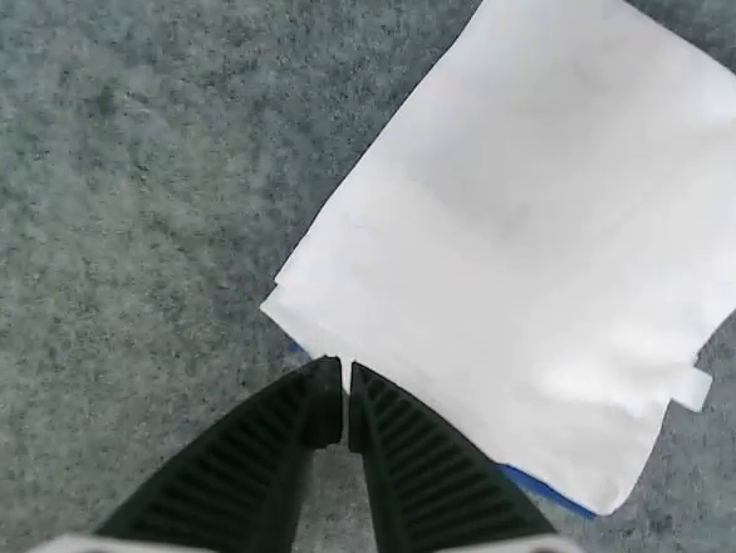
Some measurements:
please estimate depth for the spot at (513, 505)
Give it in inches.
Along the camera's viewing axis, the spot at (513, 505) is 3.4 inches out.
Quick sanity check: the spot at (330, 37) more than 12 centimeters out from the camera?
Yes
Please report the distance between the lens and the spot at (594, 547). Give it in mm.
Looking through the camera, the spot at (594, 547) is about 308 millimeters away.
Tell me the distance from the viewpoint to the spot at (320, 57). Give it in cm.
In camera coordinates, the spot at (320, 57) has a depth of 25.2 centimeters.
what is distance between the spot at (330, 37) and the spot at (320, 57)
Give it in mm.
Measured point to point, the spot at (330, 37) and the spot at (320, 57) are 10 millimeters apart.
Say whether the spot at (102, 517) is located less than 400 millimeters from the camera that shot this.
Yes
